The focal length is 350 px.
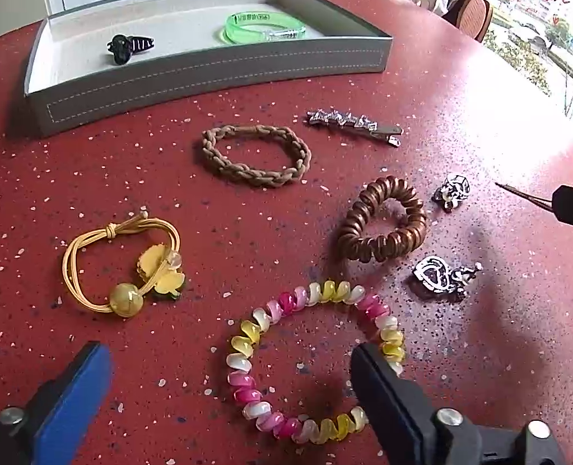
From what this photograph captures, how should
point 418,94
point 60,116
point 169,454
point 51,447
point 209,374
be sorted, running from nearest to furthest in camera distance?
point 51,447, point 169,454, point 209,374, point 60,116, point 418,94

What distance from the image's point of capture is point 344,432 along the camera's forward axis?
109mm

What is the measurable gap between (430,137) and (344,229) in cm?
13.0

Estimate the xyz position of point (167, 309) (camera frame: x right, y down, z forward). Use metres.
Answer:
(-0.048, 0.031, 0.131)

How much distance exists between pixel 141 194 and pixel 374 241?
115 millimetres

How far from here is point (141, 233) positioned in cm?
15.0

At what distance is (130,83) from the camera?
18.8 cm

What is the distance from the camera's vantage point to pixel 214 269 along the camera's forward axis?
0.476 feet

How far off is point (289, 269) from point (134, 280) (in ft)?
0.222

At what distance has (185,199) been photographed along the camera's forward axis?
0.166 metres

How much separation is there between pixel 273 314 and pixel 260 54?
0.587 ft

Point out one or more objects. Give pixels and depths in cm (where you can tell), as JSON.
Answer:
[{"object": "grey tray", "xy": [204, 71], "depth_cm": 20.9}, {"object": "copper spiral hair tie", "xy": [383, 219]}, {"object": "braided brown band", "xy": [254, 155]}, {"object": "long rhinestone clip", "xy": [355, 124], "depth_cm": 21.1}, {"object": "bead", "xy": [126, 301], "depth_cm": 11.9}, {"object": "green bangle", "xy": [260, 27]}]

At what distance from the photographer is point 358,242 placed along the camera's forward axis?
0.490 ft

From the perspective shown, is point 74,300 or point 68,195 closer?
point 74,300

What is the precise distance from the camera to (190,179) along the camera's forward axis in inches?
6.88

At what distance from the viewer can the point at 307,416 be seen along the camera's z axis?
11.5 cm

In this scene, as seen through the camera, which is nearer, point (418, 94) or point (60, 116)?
point (60, 116)

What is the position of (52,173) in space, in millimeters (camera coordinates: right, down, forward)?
(-134, -37, 166)
